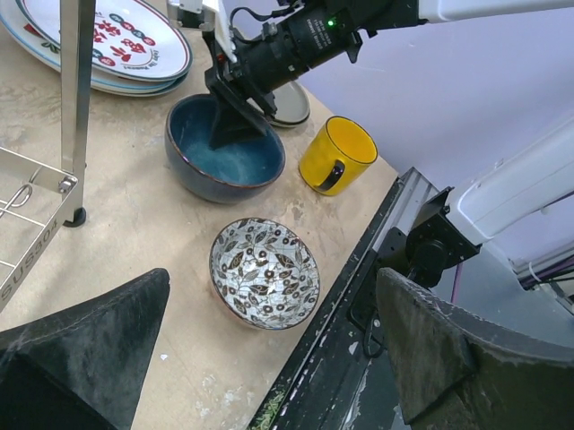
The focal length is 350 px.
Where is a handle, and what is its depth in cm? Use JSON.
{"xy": [337, 170], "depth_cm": 45.3}
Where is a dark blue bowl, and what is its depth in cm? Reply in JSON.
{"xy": [231, 174], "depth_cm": 45.2}
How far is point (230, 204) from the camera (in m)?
0.43
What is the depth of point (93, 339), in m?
0.09
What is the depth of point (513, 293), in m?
0.63
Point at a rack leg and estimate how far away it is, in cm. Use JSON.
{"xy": [82, 44], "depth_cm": 19.8}
